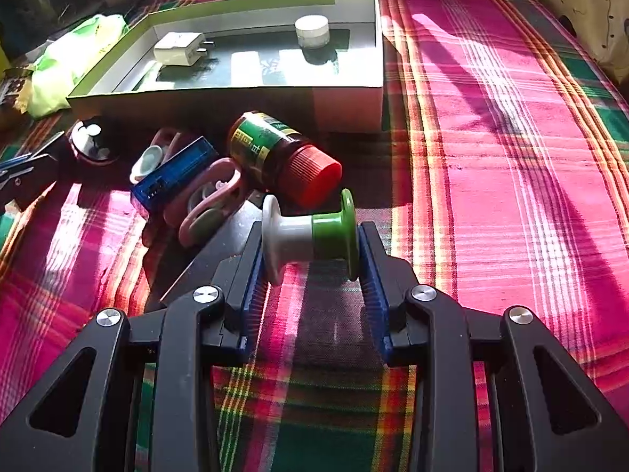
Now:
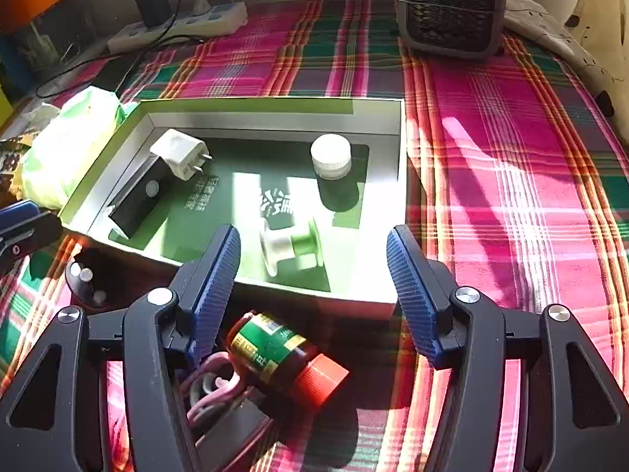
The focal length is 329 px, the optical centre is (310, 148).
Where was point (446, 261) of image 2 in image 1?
[424, 94]
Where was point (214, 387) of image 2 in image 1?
[213, 191]
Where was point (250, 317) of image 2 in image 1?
[247, 115]
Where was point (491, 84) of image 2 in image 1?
out of view
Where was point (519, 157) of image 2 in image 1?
[482, 38]
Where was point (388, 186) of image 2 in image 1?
[367, 51]
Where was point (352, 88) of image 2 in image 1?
hidden
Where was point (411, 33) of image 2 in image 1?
out of view
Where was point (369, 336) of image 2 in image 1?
[362, 146]
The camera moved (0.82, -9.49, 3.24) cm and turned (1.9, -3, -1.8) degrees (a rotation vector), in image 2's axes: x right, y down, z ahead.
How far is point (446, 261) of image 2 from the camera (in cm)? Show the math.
Same point in image 1: (424, 94)
Lens distortion: too large to triangulate
Depth: about 17.7 cm
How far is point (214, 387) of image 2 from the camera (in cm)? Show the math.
Same point in image 1: (213, 191)
Lens distortion: too large to triangulate
Depth: about 13.0 cm
